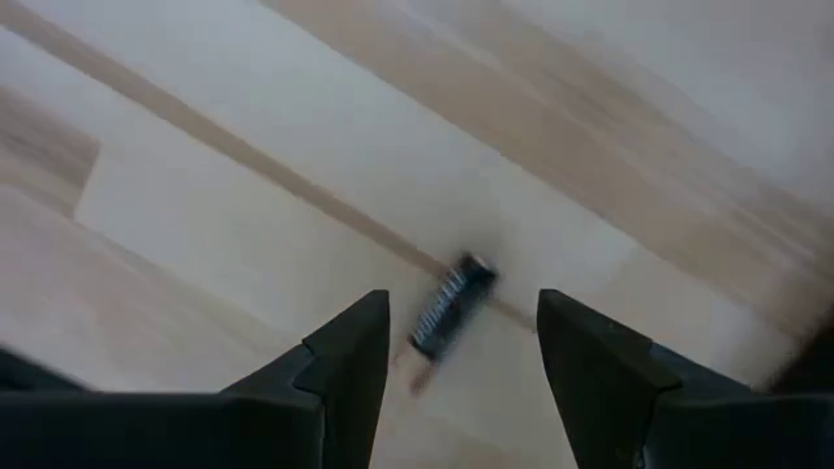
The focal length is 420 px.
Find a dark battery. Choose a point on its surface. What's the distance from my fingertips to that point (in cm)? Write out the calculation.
Where the fingertips would meet: pixel (463, 309), depth ≈ 10.9 cm
Dark battery: pixel (464, 291), depth ≈ 13.0 cm
Ahead = object depth − fingertip depth = 13.0 − 10.9 = 2.1 cm
Right of the fingertips ≈ 0.2 cm
Down from the fingertips ≈ -0.2 cm
Straight-line distance = √(ahead² + right² + down²) = √(2.1² + 0.2² + (-0.2)²) = 2.1 cm
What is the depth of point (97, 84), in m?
0.135
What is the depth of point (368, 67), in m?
0.128
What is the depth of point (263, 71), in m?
0.130
